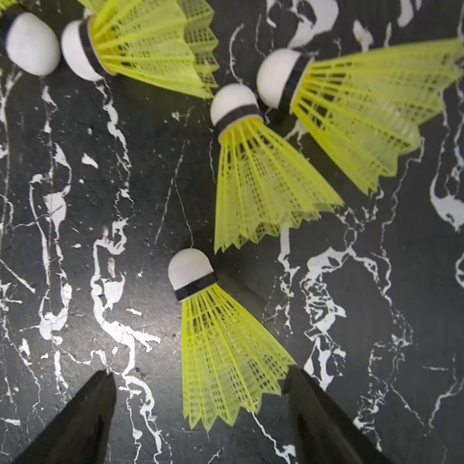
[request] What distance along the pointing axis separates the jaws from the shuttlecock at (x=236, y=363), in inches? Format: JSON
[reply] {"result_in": 1.1}
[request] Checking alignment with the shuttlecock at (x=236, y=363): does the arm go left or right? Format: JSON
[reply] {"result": "right"}
